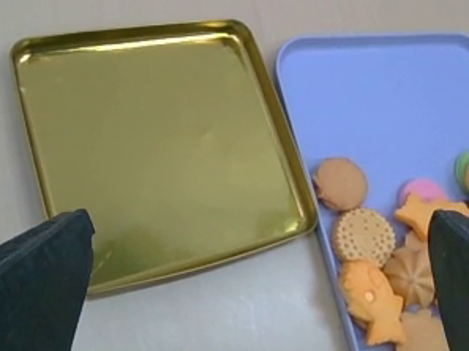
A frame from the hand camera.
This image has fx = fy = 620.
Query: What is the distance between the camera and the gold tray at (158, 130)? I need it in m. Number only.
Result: 0.424
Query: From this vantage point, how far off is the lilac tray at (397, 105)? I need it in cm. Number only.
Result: 51.1
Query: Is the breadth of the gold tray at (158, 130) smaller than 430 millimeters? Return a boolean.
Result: True
